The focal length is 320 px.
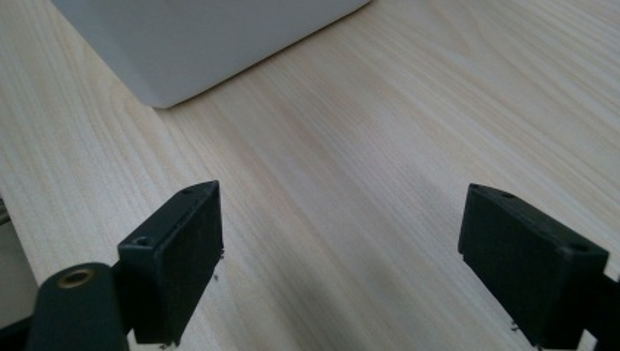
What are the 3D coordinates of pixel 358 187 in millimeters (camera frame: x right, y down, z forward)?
(24, 6, 152)

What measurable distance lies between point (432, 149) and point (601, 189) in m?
0.08

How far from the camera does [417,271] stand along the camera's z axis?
137 millimetres

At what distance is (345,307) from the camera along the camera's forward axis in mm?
131

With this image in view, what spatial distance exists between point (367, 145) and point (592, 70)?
138mm

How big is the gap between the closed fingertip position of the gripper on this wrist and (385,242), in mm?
45

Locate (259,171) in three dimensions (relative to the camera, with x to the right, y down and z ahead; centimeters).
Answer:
(-2.4, -0.2, 15.6)

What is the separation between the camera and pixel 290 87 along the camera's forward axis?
17.6 centimetres

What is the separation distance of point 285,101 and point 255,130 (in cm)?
2.4

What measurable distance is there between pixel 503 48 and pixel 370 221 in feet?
0.44

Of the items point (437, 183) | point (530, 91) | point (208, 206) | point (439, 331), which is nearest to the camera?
point (208, 206)

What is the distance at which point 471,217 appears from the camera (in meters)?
0.09

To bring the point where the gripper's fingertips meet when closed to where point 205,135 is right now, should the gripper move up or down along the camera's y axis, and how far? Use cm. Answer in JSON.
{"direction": "up", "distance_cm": 2.7}

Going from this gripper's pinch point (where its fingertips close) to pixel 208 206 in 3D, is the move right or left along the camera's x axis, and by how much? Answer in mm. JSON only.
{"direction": "left", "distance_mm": 36}

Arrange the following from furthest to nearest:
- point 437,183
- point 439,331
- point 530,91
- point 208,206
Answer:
point 530,91, point 437,183, point 439,331, point 208,206

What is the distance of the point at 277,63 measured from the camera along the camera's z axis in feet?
0.60

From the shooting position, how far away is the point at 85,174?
158 mm

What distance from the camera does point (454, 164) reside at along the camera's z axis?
6.16 inches

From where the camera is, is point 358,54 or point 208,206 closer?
point 208,206

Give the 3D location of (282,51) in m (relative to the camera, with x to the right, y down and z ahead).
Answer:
(-0.016, -0.072, 0.186)

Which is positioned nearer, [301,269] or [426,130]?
[301,269]

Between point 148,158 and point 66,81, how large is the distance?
78mm

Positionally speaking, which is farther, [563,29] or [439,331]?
[563,29]

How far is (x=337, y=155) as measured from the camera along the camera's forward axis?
0.16 metres

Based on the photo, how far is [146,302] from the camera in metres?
0.06

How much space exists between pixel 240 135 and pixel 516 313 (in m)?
0.14

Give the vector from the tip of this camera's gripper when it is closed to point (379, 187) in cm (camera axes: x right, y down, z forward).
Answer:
(2.5, 0.0, 4.0)
